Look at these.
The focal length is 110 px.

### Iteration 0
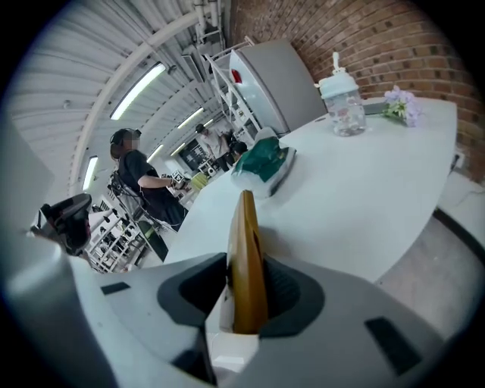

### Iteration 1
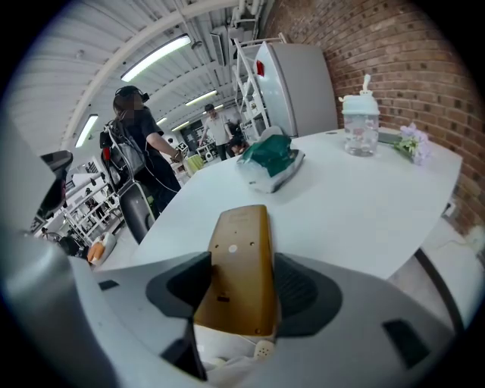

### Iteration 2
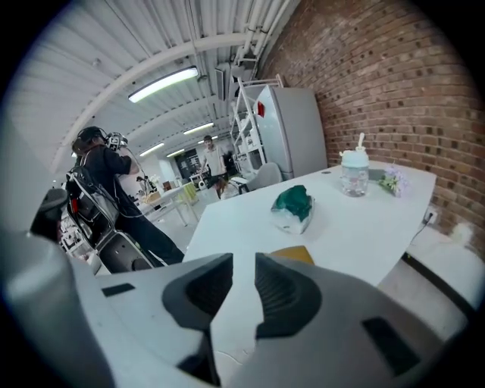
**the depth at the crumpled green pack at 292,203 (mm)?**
272

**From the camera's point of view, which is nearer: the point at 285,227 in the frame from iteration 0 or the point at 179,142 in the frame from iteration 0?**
point at 285,227 in the frame from iteration 0

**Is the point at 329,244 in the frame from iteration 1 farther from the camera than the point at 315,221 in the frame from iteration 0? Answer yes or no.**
No.

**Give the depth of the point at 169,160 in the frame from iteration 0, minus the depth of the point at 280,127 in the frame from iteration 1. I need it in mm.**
3569

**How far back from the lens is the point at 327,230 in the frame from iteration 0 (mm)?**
105

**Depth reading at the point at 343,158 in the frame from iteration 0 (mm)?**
167

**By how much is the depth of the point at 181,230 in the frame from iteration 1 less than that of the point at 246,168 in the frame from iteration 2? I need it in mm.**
2738

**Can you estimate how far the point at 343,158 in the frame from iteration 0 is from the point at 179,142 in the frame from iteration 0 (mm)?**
5890

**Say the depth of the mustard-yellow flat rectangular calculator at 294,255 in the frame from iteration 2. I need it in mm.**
185

